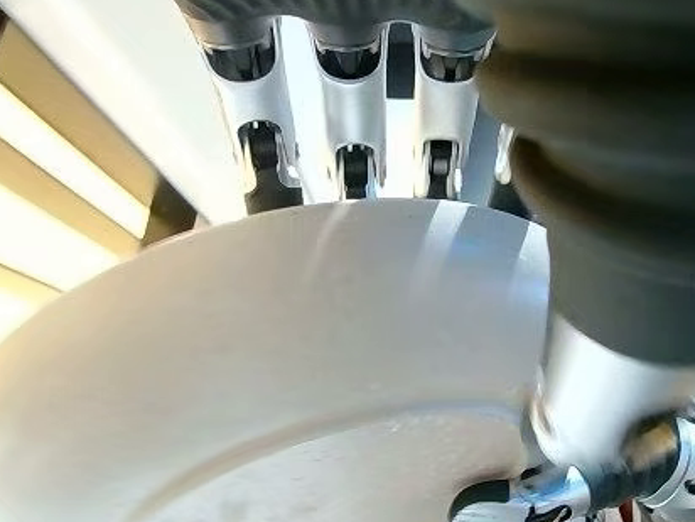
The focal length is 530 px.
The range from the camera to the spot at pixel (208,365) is 4.0 inches.
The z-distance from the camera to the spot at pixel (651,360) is 3.1 inches.
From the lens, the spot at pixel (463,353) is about 4.7 inches away.
